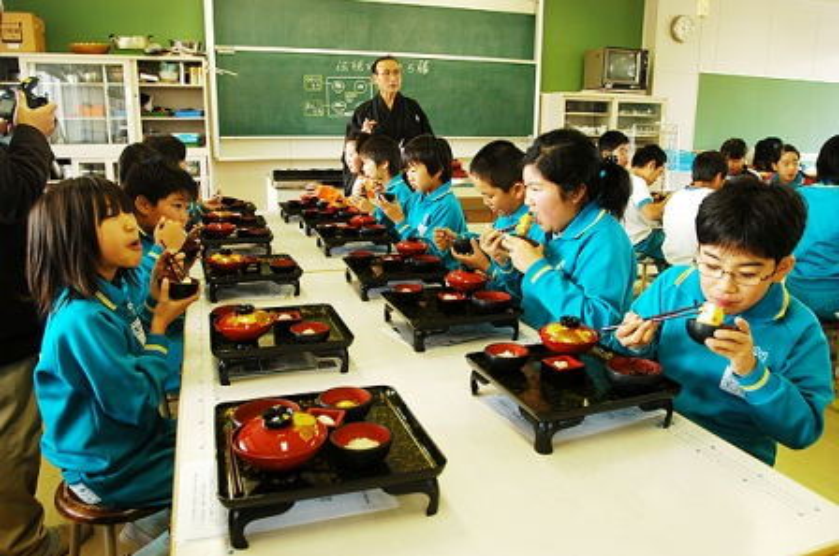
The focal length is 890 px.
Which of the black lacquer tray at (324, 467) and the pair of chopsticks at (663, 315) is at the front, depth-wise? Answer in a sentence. In this photo, of the black lacquer tray at (324, 467) and the pair of chopsticks at (663, 315), the one closer to the camera is the black lacquer tray.
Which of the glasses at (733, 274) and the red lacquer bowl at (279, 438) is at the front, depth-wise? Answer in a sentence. In this photo, of the glasses at (733, 274) and the red lacquer bowl at (279, 438), the one closer to the camera is the red lacquer bowl.
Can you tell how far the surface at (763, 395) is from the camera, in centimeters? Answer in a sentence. Relative to the camera, the surface at (763, 395) sits at a depth of 145.1cm.
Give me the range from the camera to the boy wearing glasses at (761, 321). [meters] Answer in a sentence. The z-distance from the camera to the boy wearing glasses at (761, 321) is 1.561m.
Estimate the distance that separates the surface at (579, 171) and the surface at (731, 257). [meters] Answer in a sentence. The segment joining the surface at (579, 171) and the surface at (731, 257) has a length of 0.474m.
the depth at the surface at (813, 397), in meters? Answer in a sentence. In camera coordinates, the surface at (813, 397) has a depth of 1.523m.
